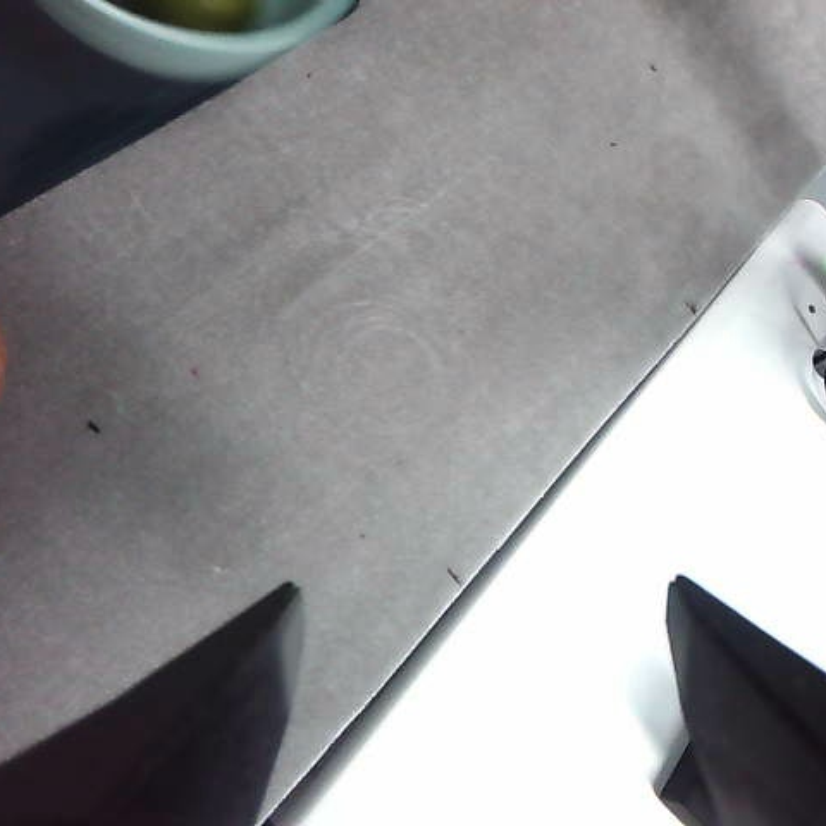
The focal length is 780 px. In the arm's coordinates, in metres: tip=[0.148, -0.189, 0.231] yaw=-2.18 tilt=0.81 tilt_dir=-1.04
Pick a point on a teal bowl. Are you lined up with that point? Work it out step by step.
Teal bowl: at (162, 50)
Where the gripper would land if lowered straight down: (274, 666)
Error right in the image ≈ -0.070 m
Error up in the image ≈ 0.200 m
Image right, in the arm's axes = (cos(yaw), sin(yaw)) = (cos(-2.18), sin(-2.18)) = (-0.572, -0.820)
Image up, in the arm's axes = (-sin(yaw), cos(yaw)) = (0.820, -0.572)
Move = error right × image right + error up × image up = -0.070 × (-0.572, -0.820) + 0.200 × (0.820, -0.572) = (0.204, -0.057) m
Target = tip + move = (0.148, -0.189) + (0.204, -0.057) = (0.352, -0.246) m
Length of the move = √(0.204² + (-0.057)²) = 0.212 m
Lined up (within 0.02 m)? 0.212 ≥ 0.02, so no
